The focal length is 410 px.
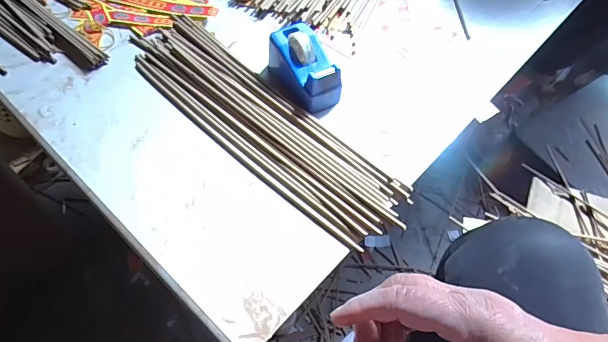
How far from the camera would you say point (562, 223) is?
0.671 metres

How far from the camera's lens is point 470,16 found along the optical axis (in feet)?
1.970

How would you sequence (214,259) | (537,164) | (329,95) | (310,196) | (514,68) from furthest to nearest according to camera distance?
(537,164) → (514,68) → (329,95) → (310,196) → (214,259)

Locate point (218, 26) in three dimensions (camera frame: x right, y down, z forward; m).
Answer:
(-0.117, -0.197, 0.560)

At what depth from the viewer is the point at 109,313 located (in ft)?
2.411

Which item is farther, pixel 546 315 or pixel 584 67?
pixel 584 67

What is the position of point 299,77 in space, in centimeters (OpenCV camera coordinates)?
(-0.5, -10.6, 46.7)

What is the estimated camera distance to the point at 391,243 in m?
0.868

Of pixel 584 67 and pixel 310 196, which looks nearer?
pixel 310 196

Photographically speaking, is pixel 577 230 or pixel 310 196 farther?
pixel 577 230

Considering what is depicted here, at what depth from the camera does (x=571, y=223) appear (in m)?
0.664

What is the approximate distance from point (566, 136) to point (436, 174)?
29.2 cm

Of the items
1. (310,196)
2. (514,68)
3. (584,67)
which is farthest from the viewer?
(584,67)

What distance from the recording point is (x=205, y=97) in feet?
1.562

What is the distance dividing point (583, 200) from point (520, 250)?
1.140ft

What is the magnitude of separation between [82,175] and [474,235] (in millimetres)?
430

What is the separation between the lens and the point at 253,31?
56.1 centimetres

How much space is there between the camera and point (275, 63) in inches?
20.38

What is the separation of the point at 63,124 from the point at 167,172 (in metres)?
0.138

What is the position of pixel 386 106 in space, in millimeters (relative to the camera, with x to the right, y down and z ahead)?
(101, -80, 502)

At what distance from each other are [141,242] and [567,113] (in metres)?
0.975

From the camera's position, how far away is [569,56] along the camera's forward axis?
2.880 ft

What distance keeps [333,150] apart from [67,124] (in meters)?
0.296
